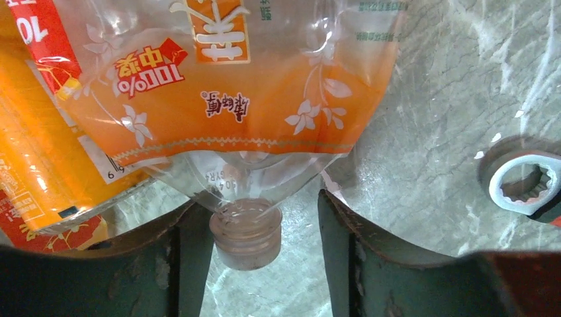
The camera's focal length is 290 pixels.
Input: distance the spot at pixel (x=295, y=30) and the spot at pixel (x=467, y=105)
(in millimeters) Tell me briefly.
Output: ~93 millimetres
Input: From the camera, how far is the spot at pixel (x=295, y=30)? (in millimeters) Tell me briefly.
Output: The camera is 88 millimetres from the spot at pixel (x=295, y=30).
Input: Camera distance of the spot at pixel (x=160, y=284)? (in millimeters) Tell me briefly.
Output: Maybe 76 millimetres.
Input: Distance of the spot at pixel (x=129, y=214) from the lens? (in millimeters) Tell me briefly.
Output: Close to 178 millimetres.
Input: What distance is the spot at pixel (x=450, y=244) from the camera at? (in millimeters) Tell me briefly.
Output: It's 158 millimetres away.
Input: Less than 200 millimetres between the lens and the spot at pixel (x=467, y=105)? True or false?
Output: true
